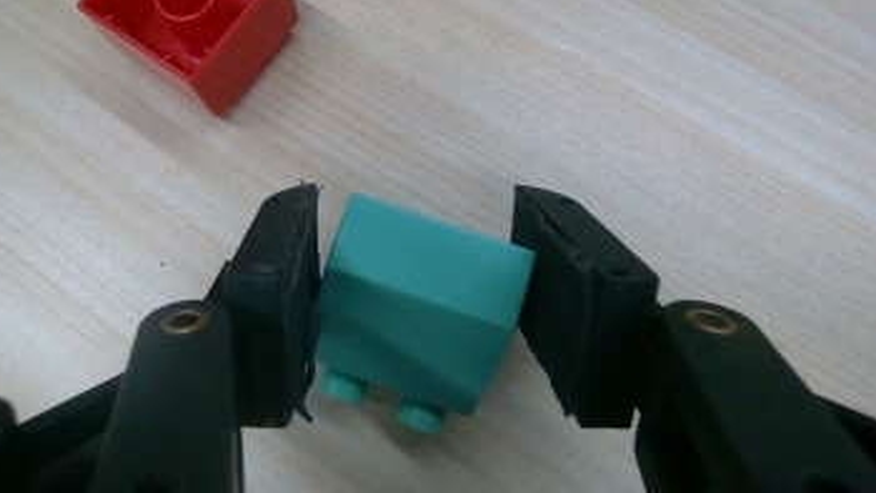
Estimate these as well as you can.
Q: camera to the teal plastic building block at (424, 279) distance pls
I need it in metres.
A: 0.081 metres
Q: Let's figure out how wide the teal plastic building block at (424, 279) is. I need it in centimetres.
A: 2.9 centimetres
